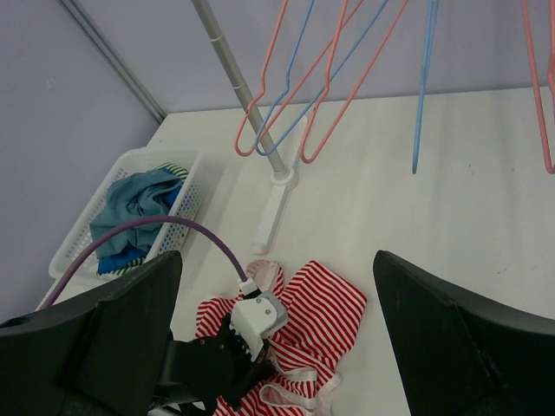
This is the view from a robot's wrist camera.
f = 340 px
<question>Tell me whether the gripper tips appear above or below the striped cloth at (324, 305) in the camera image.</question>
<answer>above</answer>
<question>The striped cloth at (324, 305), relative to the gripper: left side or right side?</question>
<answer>right</answer>
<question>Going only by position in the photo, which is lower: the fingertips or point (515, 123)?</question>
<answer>the fingertips</answer>
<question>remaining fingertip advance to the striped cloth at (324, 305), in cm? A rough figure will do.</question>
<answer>15 centimeters</answer>
